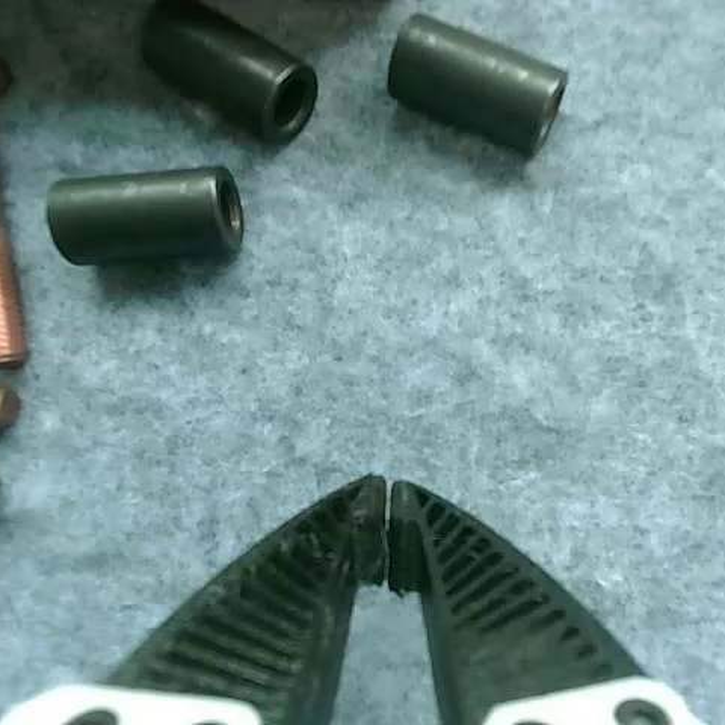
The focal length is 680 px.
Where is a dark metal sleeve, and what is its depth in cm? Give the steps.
Location: (449, 74)
Edges: (393, 52), (555, 115)
Apparent span = √((555 - 393)² + (115 - 52)²) = 174 px
Actual span ≈ 3.5 cm
Distance from the camera = focal length · actual span / apparent span = 680 · 3.5 / 174 = 13.7 cm
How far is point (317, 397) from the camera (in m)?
0.142
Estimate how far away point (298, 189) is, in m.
0.149
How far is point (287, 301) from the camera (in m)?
0.145
